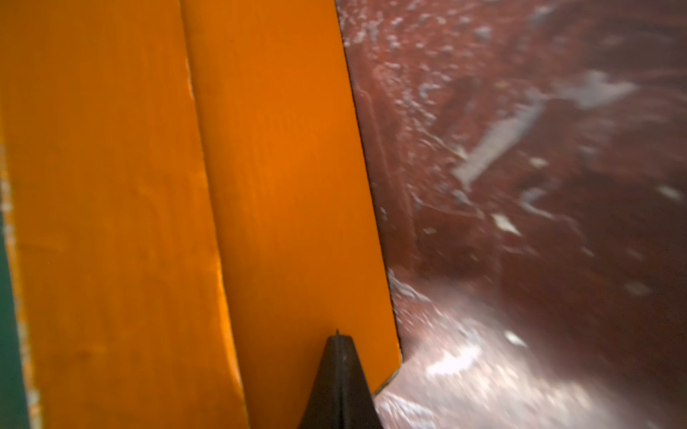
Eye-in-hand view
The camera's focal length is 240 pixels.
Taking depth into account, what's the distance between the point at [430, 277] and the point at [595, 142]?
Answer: 0.070 meters.
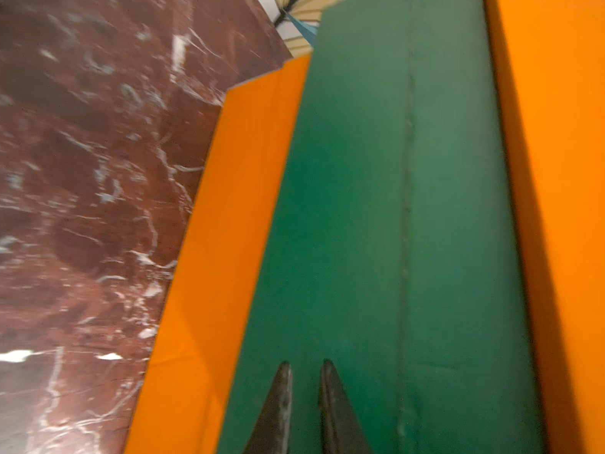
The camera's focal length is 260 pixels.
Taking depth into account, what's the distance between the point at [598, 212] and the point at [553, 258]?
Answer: 0.018 meters.
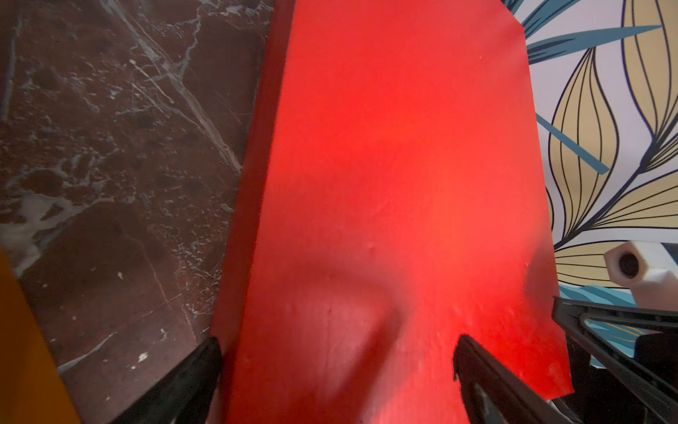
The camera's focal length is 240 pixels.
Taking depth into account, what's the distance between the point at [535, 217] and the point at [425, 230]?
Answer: 0.135 meters.
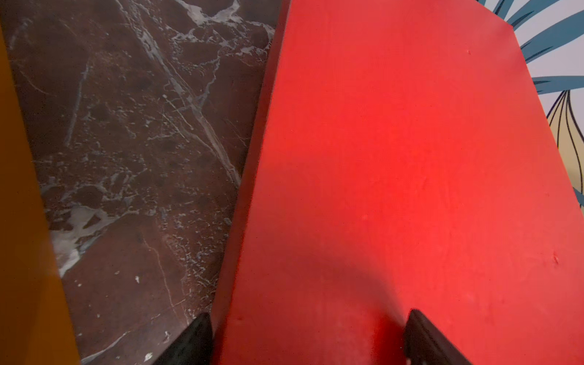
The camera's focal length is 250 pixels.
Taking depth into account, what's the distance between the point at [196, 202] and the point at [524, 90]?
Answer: 0.307 meters.
